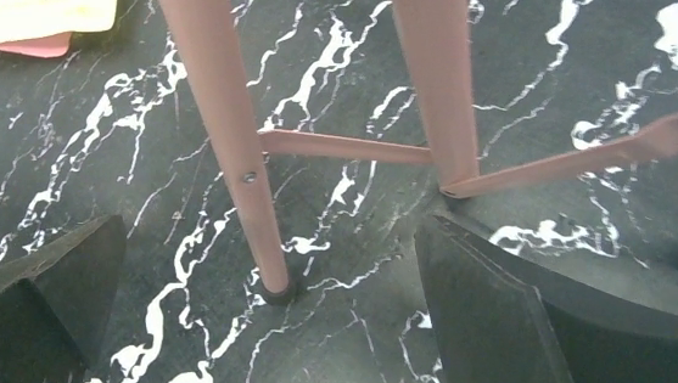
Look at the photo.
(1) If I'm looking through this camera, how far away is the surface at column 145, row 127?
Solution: roughly 360 mm
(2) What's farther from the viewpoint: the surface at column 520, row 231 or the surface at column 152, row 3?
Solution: the surface at column 152, row 3
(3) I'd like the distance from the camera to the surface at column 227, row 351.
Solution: roughly 301 mm
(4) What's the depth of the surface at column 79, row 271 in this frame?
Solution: roughly 111 mm
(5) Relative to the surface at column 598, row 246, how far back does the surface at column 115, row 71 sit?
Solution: roughly 109 mm
